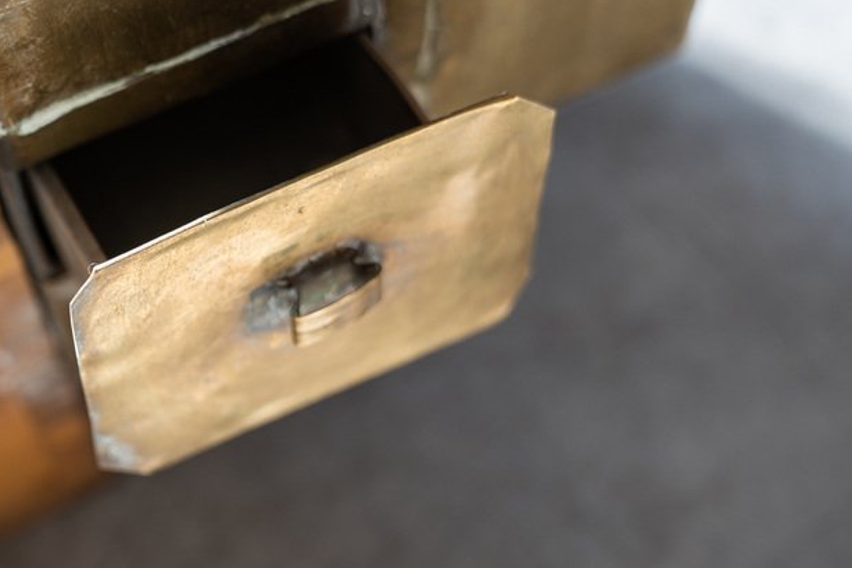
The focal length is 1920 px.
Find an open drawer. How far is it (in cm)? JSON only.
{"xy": [285, 247], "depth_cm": 41.8}
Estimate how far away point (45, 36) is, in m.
0.421
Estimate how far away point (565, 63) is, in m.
0.512
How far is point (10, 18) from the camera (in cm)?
41.1
